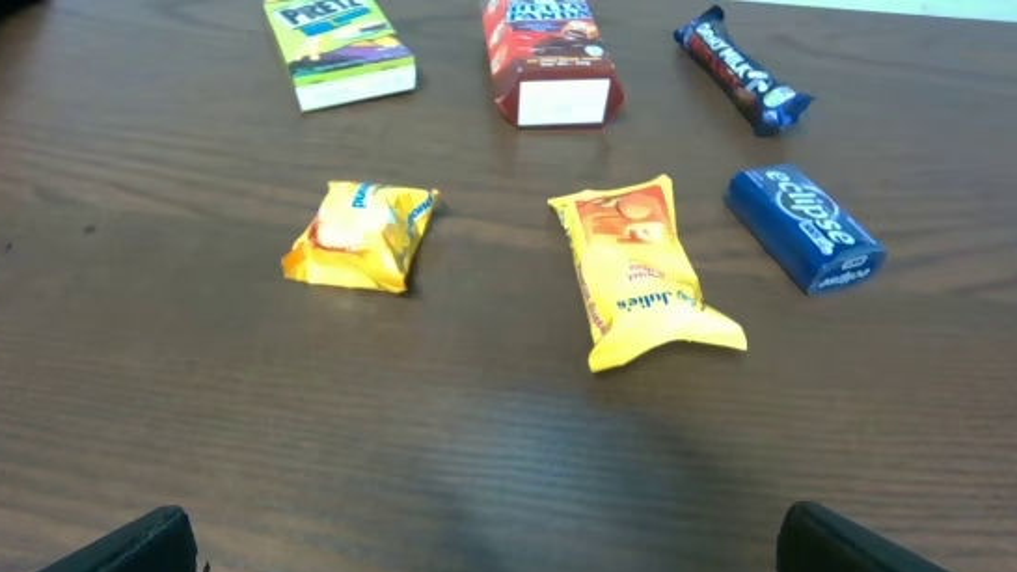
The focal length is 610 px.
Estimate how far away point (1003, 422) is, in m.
0.255
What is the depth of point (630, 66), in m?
0.442
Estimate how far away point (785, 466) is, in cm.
23.8
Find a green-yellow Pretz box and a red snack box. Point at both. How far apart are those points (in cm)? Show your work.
Green-yellow Pretz box: at (347, 58), depth ≈ 38.1 cm
Red snack box: at (554, 81), depth ≈ 35.9 cm
Difference in the image plane ≈ 13.0 cm
Depth difference = 38.1 - 35.9 = 2.2 cm
Total distance = √(difference in the image plane² + depth difference²) = √(13.0² + 2.2²) = 13.2 cm
